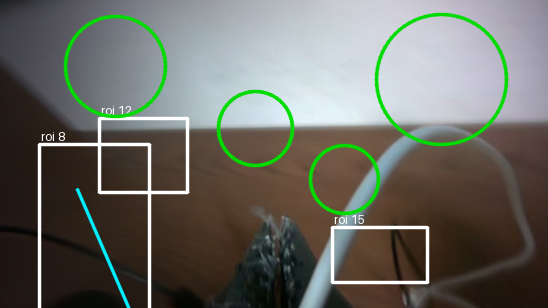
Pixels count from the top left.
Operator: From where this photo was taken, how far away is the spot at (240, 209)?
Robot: Measured from the camera, the spot at (240, 209) is 52.3 cm away.
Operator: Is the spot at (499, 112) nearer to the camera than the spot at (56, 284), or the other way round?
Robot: Of the spot at (56, 284) and the spot at (499, 112), nearest the camera position is the spot at (499, 112).
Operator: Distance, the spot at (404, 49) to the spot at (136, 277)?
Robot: As the crow flies, the spot at (404, 49) to the spot at (136, 277) is 58.5 cm.
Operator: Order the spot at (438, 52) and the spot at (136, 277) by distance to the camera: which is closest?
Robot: Of the spot at (438, 52) and the spot at (136, 277), the shallower in depth is the spot at (438, 52).
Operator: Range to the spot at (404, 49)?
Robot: The scene depth at the spot at (404, 49) is 41.8 cm.
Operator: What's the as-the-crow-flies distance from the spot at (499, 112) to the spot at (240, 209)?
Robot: Going straight from the spot at (499, 112) to the spot at (240, 209) covers 46.8 cm.
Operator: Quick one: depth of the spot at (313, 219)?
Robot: Measured from the camera, the spot at (313, 219) is 46.2 cm away.
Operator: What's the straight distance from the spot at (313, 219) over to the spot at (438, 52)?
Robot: The Euclidean distance from the spot at (313, 219) to the spot at (438, 52) measures 31.9 cm.
